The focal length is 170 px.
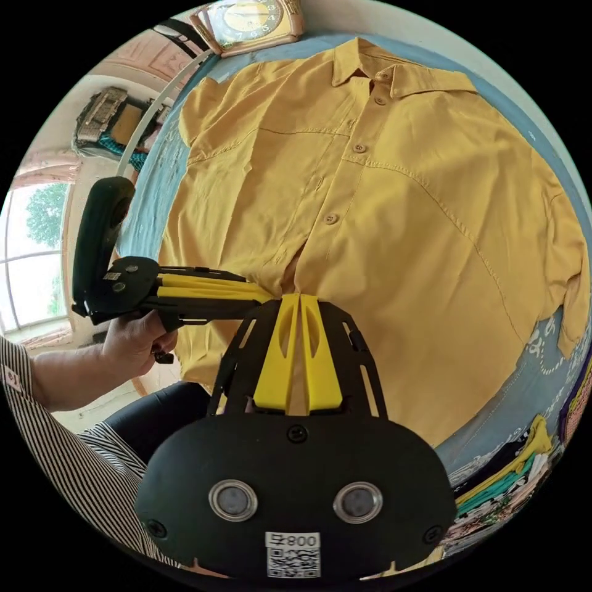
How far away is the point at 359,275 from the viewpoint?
0.148 meters

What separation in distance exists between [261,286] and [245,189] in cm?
12.7

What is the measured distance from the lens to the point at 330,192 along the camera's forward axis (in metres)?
0.147

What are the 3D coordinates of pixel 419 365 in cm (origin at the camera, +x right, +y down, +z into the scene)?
(12.8, 6.5, 14.6)

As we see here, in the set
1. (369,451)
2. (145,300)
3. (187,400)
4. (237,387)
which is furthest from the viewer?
(187,400)

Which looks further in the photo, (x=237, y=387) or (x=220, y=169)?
(x=220, y=169)

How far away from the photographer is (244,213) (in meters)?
0.194

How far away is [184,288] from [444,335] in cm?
24.3

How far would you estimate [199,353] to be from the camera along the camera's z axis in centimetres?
24.8

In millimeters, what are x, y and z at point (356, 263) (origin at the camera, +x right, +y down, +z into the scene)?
(53, -34, 146)

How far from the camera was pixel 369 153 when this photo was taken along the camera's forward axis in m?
0.123

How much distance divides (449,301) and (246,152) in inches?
11.53

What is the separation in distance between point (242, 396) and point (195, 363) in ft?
0.788

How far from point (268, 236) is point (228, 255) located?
6.3 cm

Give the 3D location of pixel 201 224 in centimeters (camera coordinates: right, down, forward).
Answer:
(-14.6, -11.9, 22.5)

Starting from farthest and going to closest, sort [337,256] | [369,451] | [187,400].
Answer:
1. [187,400]
2. [337,256]
3. [369,451]

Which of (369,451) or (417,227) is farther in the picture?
(417,227)

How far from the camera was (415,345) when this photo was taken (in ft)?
0.471

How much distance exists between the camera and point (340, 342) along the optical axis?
84 mm

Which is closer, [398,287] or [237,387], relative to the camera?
[237,387]

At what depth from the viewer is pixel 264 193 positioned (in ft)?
0.595

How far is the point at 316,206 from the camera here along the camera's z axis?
0.159 metres

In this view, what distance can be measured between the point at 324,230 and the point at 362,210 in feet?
0.130
